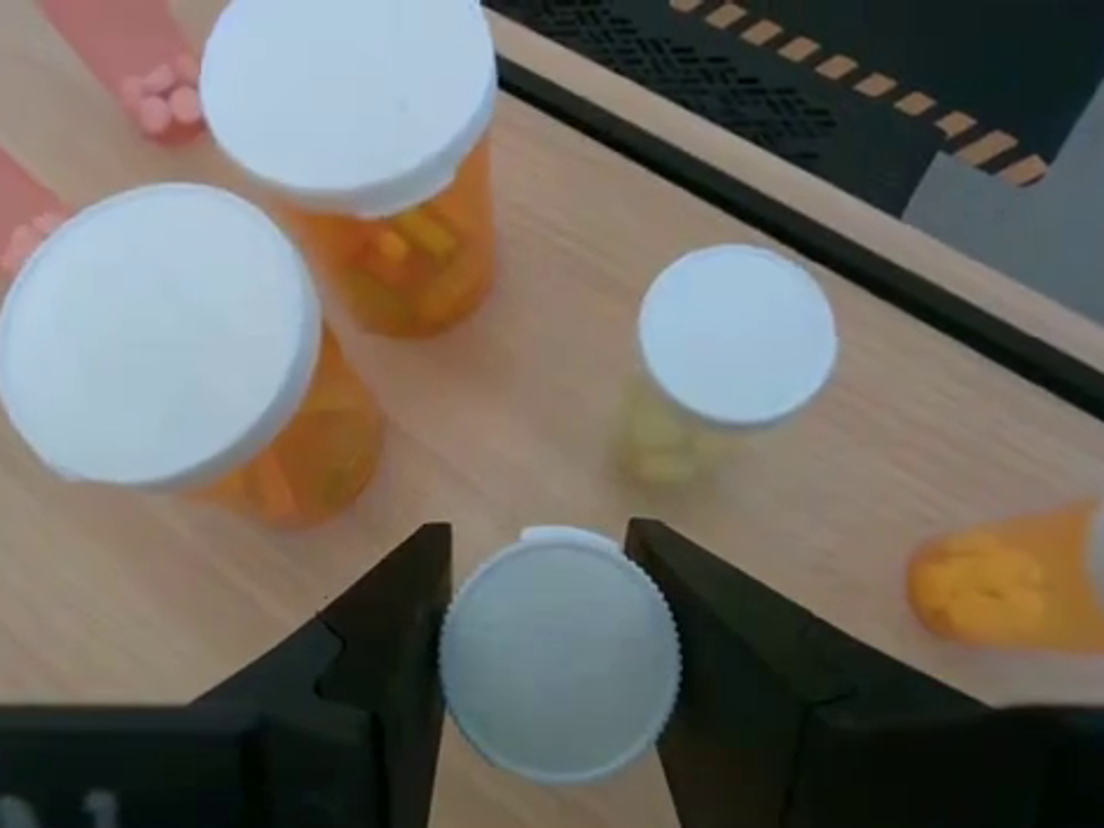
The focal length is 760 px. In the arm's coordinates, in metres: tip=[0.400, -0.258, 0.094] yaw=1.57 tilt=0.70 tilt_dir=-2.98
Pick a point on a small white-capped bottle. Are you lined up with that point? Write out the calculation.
Small white-capped bottle: at (555, 656)
Spot straight below the gripper: (541, 553)
Gap right in the picture ≈ 0.002 m
Gap up in the picture ≈ -0.015 m
Picture right, in the arm's axes = (cos(yaw), sin(yaw)) = (cos(1.57), sin(1.57)) = (0.001, 1.000)
Picture up, in the arm's axes = (-sin(yaw), cos(yaw)) = (-1.000, 0.001)
Move = gap right × picture right + gap up × picture up = 0.002 × (0.001, 1.000) + (-0.015) × (-1.000, 0.001) = (0.015, 0.002) m
Goal = tip + move = (0.400, -0.258) + (0.015, 0.002) = (0.415, -0.256) m
Distance to move = √(0.015² + 0.002²) = 0.015 m
Lined up (within 0.02 m)? 0.015 < 0.02, so yes
